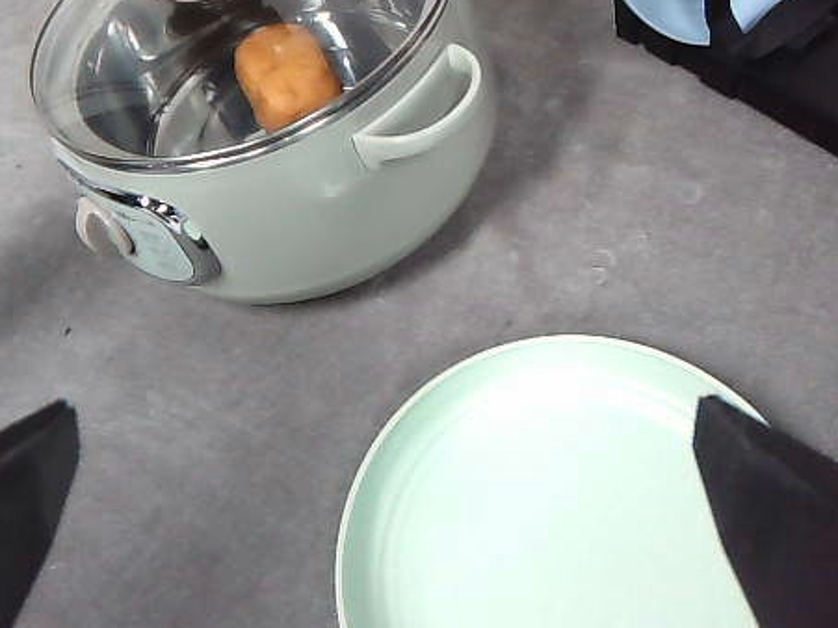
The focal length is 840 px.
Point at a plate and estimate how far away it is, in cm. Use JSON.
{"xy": [558, 524], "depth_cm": 37.0}
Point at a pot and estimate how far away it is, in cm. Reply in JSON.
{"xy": [316, 197], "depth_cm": 40.3}
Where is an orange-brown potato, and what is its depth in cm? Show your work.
Pixel: (288, 75)
Edges: (244, 91), (324, 51)
Size in the image = √((324 − 244)² + (91 − 51)²) = 89 px
Actual size ≈ 5.1 cm
Depth = focal length × actual size / size in the image = 840 × 5.1 / 89 = 48.1 cm
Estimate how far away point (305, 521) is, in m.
0.409
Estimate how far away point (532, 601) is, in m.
0.354
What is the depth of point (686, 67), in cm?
52.0
